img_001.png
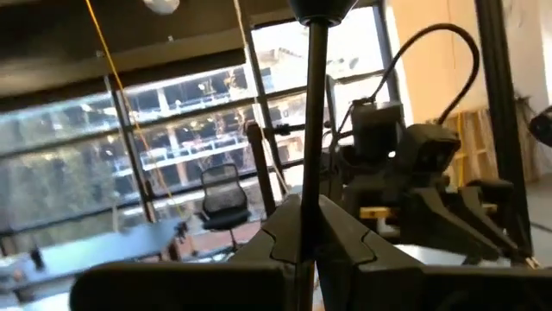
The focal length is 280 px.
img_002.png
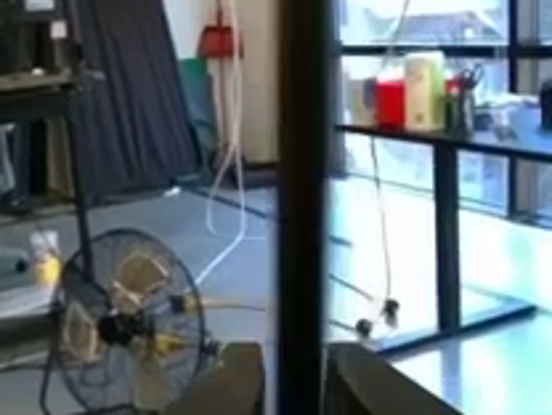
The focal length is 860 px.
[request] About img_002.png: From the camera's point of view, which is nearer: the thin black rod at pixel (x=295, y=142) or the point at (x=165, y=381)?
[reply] The thin black rod at pixel (x=295, y=142), I think.
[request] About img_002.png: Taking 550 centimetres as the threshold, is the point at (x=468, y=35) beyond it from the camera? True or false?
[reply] false
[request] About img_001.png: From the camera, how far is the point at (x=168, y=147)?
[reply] It's about 323 centimetres away.
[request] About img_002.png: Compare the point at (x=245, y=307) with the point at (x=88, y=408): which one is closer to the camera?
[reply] Looks like the point at (x=88, y=408).
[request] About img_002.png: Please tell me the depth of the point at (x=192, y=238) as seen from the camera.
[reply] It's about 440 centimetres away.
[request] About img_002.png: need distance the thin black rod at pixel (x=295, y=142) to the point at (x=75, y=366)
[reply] That's roughly 242 centimetres.
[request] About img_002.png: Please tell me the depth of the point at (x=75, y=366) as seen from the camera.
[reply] I'd say 240 centimetres.
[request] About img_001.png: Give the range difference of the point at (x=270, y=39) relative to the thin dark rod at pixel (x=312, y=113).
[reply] Depth difference is 321 centimetres.
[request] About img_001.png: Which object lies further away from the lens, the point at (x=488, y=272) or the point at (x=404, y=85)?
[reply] The point at (x=404, y=85).
